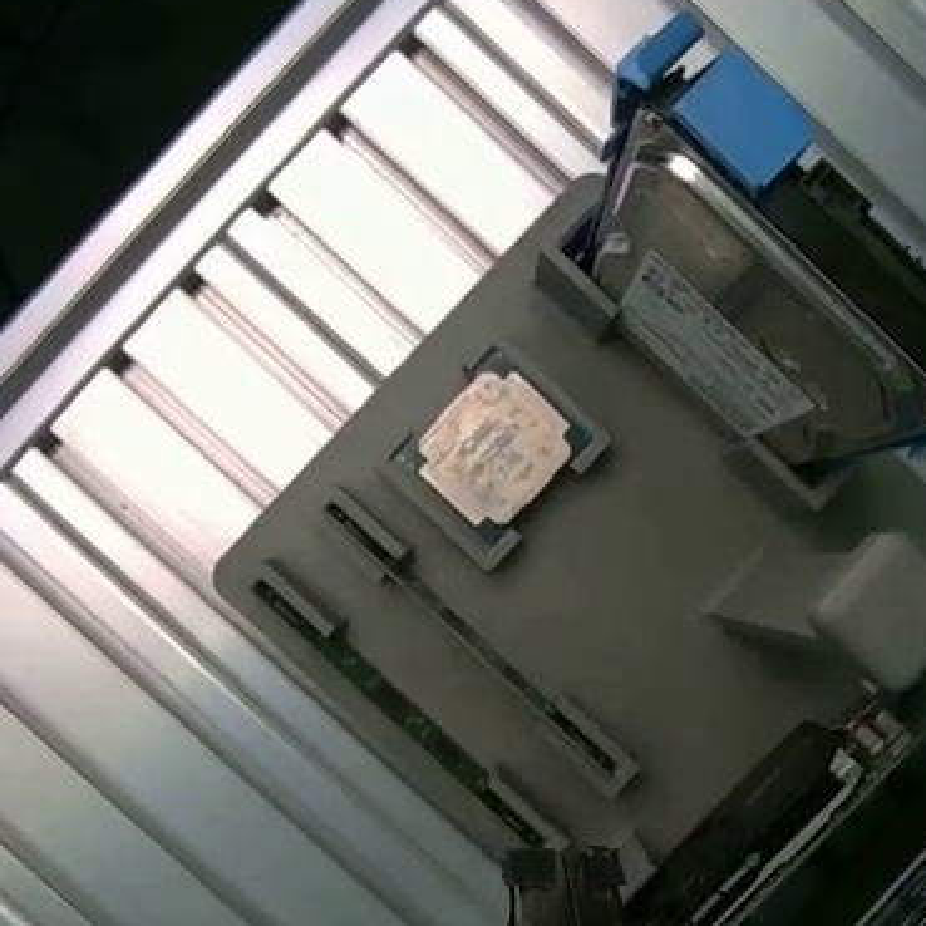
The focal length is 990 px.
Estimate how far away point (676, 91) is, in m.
0.212
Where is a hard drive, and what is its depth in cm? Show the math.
Pixel: (809, 329)
Endpoints: (622, 149), (925, 435)
Apparent span = √((925 − 622)² + (435 − 149)²) = 417 px
Real span ≈ 10.0 cm
Distance from the camera = focal length × real span ÷ apparent span = 990 × 10.0 ÷ 417 = 23.7 cm
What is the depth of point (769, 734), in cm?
36.4
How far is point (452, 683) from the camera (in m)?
0.362
